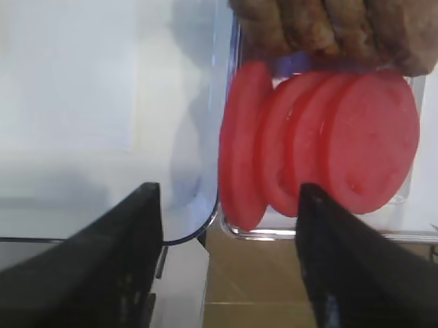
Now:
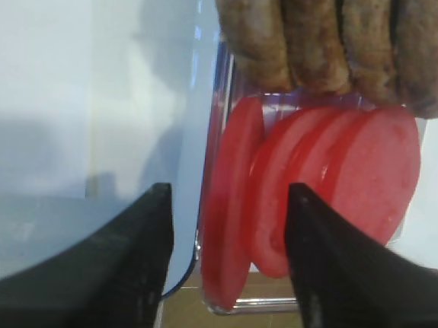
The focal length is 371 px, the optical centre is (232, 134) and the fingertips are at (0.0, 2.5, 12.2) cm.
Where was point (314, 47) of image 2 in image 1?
[300, 11]
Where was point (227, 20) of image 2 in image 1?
out of view
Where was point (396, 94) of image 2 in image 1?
[376, 51]
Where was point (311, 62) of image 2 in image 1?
[299, 23]
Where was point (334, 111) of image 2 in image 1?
[329, 74]
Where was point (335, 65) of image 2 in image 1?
[319, 25]
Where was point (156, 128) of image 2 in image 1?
[187, 96]
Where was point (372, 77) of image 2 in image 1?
[353, 35]
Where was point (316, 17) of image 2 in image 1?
out of view
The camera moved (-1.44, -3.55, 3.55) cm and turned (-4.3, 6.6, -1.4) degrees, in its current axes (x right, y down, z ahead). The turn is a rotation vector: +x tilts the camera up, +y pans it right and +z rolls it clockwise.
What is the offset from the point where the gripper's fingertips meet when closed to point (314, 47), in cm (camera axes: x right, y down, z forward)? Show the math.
In image 1: (300, 11)
Lens distortion: small
Corrected for the turn = (300, 11) rotated by (4.3, -6.6, 1.4) degrees = (261, -17)
Parallax in y = -17 − 47 = -64 px
Pixels from centre = -17 − 134 = -151 px
Depth = (focal length × move down − pixels from centre × move ahead) / parallax = (371 × (-3.55) − (-151) × 3.55) / (-64) = (-1317.05 − (-536.05)) / (-64) = -781 / (-64) = 12.2 cm
Right of the camera = (x − centre x) × depth / focal length = (314 − 232) × 12.2 / 371 = 2.7 cm
Down from the camera = (y − centre y) × depth / focal length = (47 − 134) × 12.2 / 371 = -2.9 cm
Offset = (right, down, depth) − fingertips = (2.7, -2.9, 12.2) − (0.0, 2.5, 12.2) = (2.7, -5.4, 0.0) cm
Would closing now pinch that exact spot? no
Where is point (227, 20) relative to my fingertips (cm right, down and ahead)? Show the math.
In image 1: out of view, so can't triangulate
Depth by eye ≈ 10.7 cm
Right of the camera = (x − centre x) × depth / focal length = (227 − 232) × 10.7 / 371 = -0.1 cm
Down from the camera = (y − centre y) × depth / focal length = (20 − 134) × 10.7 / 371 = -3.3 cm
Offset = (right, down, depth) − fingertips = (-0.1, -3.3, 10.7) − (0.0, 2.5, 12.2) = (-0.1, -5.8, -1.5) cm
Would closing now pinch that exact spot? no
